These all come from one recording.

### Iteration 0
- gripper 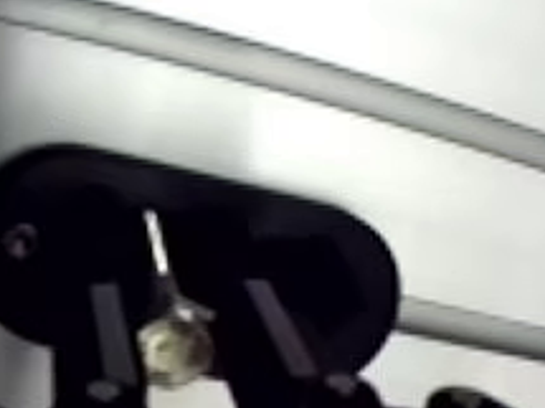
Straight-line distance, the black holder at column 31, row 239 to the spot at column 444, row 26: 11.2 cm.

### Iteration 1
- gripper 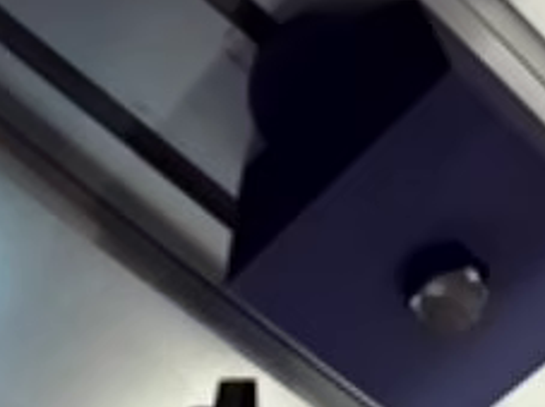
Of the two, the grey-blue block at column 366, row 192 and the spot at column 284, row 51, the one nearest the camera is the grey-blue block at column 366, row 192.
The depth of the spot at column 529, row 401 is 31.4 cm.
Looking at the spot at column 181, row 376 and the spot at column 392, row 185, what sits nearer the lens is the spot at column 392, row 185.
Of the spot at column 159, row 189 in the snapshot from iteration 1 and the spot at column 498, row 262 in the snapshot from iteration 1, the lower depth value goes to the spot at column 498, row 262 in the snapshot from iteration 1.
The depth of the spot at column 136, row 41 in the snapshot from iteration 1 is 26.4 cm.
